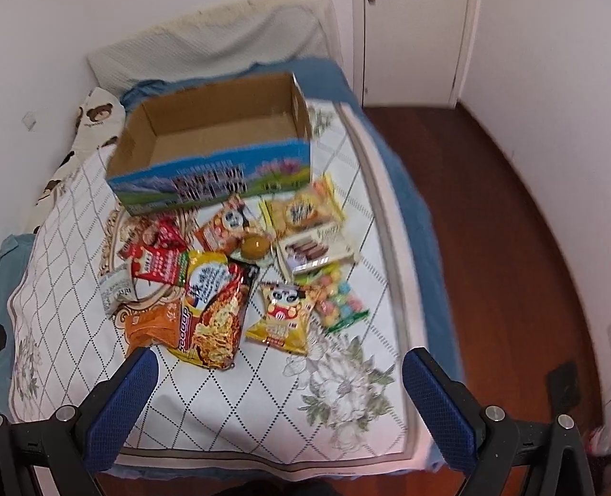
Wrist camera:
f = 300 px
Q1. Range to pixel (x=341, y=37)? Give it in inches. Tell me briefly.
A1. It's about 59.5in away.

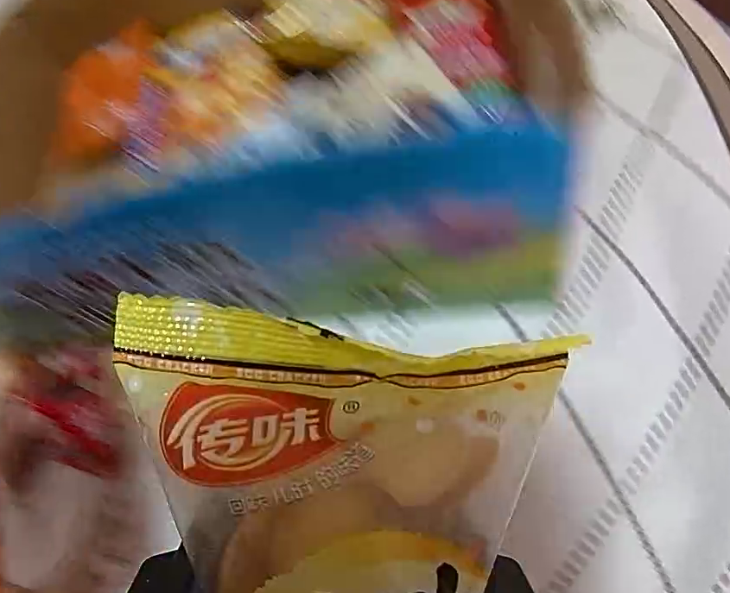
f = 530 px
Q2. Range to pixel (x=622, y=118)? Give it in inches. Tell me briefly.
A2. It's about 9.2in away.

